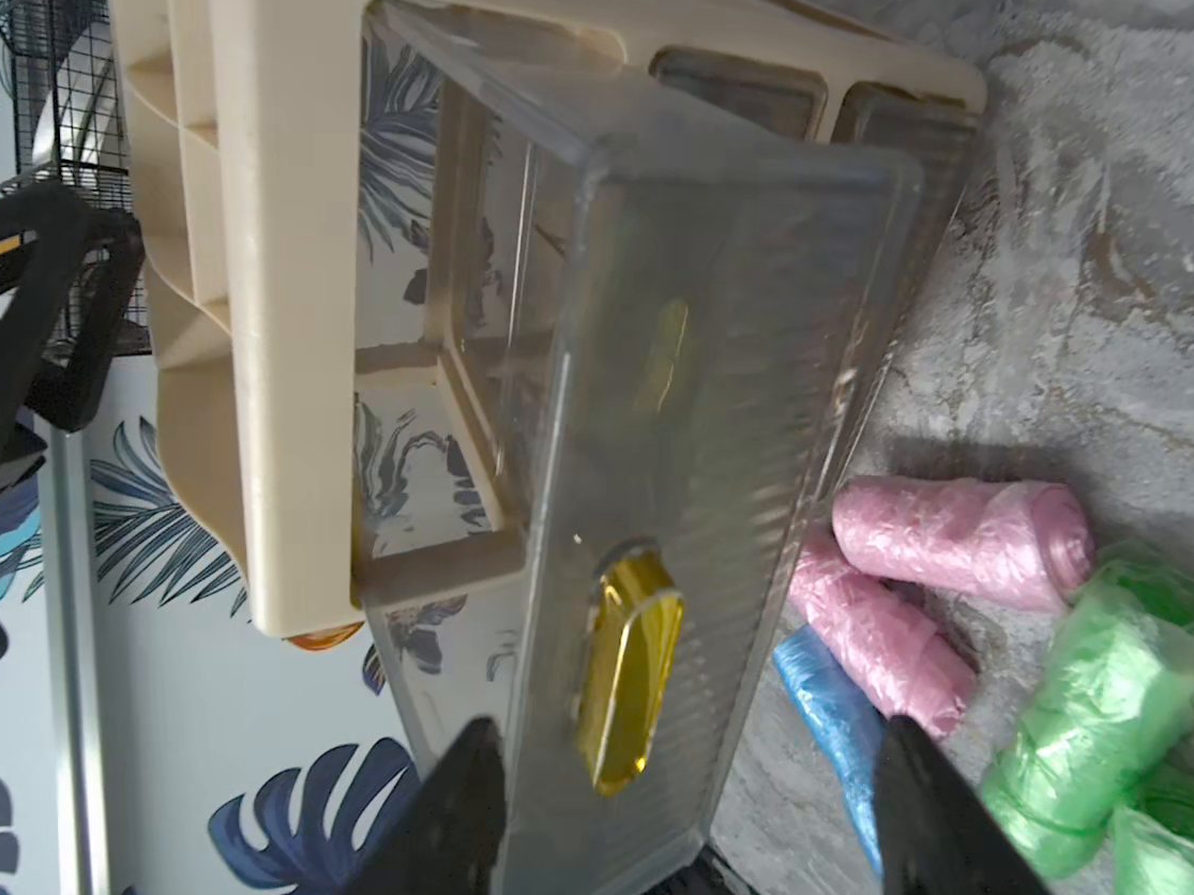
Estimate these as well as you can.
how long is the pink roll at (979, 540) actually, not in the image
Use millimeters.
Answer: Somewhere around 102 millimetres.
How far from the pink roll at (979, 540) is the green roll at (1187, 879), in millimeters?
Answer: Straight line: 103 millimetres.
